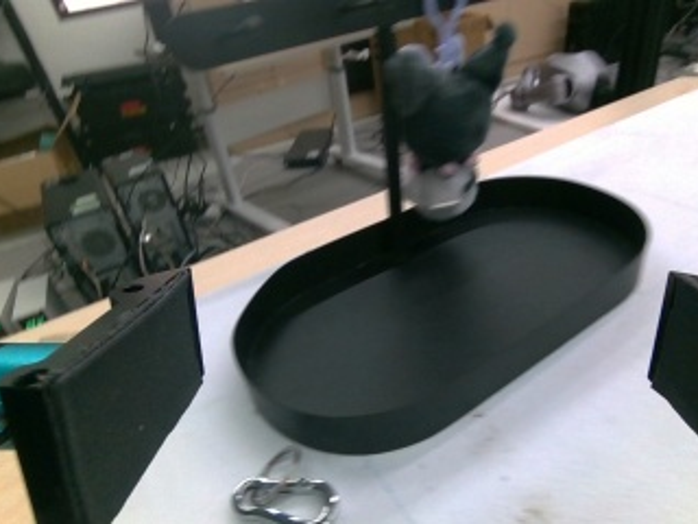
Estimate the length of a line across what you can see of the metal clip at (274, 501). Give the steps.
Physical size ≈ 4.8 cm
Edge pixels: (234, 501), (339, 501)
Apparent size = 339 - 234 = 105 px
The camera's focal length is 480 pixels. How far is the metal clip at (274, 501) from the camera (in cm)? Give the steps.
Depth = focal length × physical size / apparent size = 480 × 4.8 / 105 = 21.9 cm
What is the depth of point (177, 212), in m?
1.59
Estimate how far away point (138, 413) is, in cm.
7.0
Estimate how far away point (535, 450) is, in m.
0.23
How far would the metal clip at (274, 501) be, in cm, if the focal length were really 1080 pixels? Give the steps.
Depth = focal length × physical size / apparent size = 1080 × 4.8 / 105 = 49.4 cm
